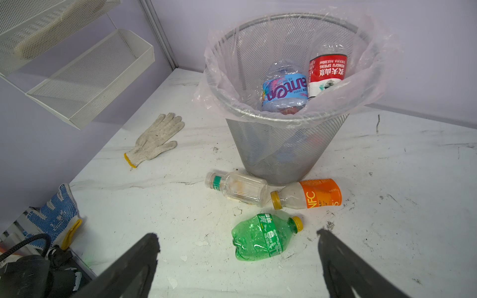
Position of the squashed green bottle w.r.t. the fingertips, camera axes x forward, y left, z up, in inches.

(10.0, -2.2, -5.0)

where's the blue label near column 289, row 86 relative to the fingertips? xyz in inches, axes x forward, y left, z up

(9.1, -4.1, 6.1)

